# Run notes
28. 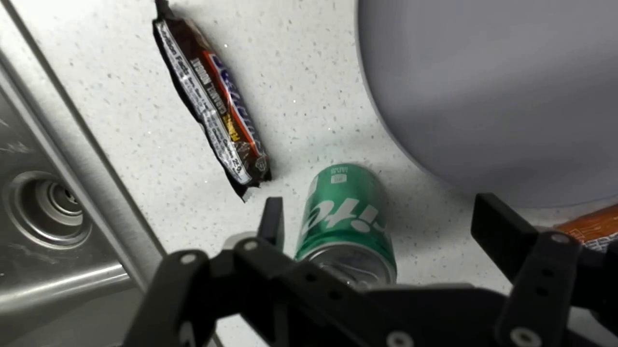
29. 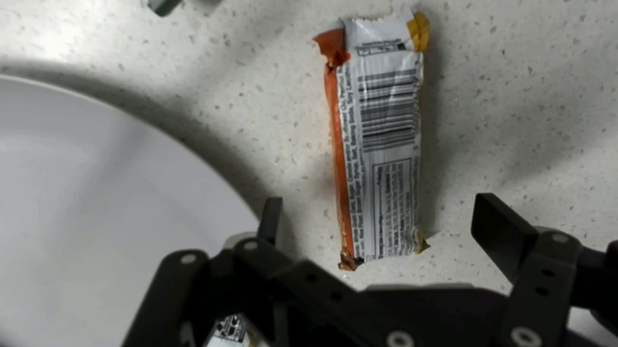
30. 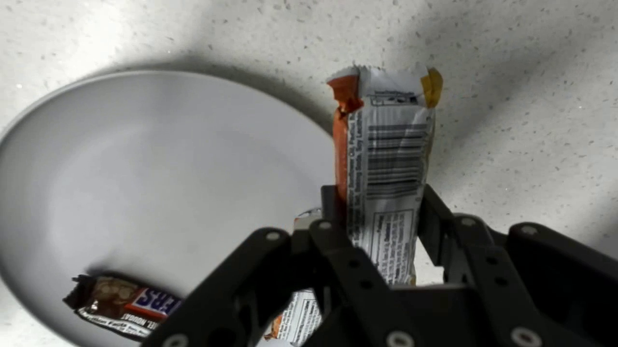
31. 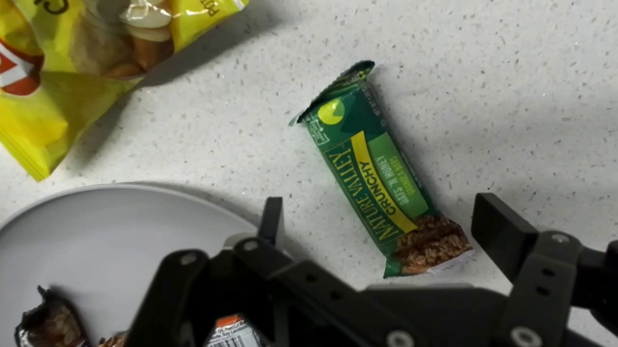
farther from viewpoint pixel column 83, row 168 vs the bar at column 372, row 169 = pixel column 83, row 168
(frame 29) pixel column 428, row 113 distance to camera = 17.2cm
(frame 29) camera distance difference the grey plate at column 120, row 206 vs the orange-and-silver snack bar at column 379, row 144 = 2.9cm
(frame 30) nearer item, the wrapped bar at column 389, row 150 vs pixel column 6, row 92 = the wrapped bar at column 389, row 150
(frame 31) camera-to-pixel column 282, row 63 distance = 20.1cm
